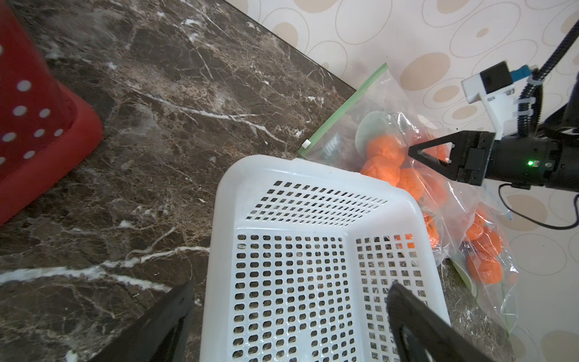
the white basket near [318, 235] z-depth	0.291 m
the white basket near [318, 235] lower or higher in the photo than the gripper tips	higher
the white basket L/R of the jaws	right
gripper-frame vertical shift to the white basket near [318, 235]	down 0.110 m
